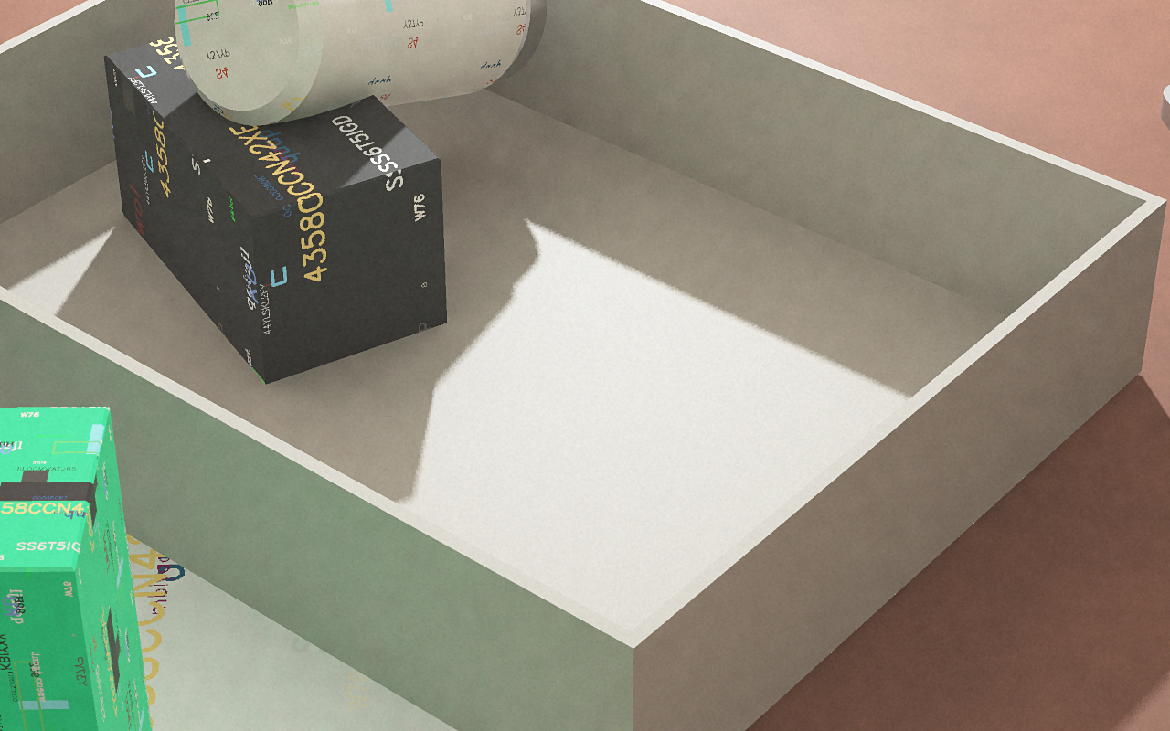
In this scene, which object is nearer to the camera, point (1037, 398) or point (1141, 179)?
point (1037, 398)

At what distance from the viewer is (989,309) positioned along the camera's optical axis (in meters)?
1.035

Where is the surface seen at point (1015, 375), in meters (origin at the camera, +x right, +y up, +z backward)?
(0.144, -0.003, -0.918)

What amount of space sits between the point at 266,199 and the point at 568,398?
13.0cm

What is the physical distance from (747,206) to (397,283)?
163 millimetres

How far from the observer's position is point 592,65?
111.4cm

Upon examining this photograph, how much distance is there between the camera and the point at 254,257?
0.963m

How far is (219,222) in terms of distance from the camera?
98.4 cm

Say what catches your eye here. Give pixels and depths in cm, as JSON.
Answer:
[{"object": "box", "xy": [281, 216], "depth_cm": 96.0}]

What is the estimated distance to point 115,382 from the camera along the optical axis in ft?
2.930

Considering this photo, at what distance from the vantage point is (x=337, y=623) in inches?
34.42

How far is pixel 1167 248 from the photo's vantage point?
1075 millimetres

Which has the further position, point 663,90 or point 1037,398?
point 663,90

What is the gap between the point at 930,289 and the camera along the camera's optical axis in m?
1.046

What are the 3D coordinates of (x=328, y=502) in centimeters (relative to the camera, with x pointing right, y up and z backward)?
(-7.9, -4.2, -84.5)

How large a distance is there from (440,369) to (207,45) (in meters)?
0.145

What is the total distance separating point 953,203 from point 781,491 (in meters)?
0.145

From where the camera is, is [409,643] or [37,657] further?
[409,643]
